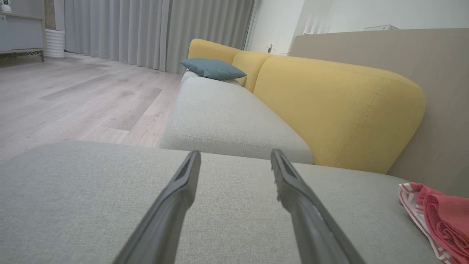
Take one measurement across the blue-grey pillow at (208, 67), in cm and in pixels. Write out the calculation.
Real span ≈ 65.3 cm
Endpoints: (180, 61), (246, 75)
Span in pixels = √((246 - 180)² + (75 - 61)²) = 67 px
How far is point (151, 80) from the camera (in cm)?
246.0
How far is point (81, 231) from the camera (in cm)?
19.3
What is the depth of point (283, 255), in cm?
22.1
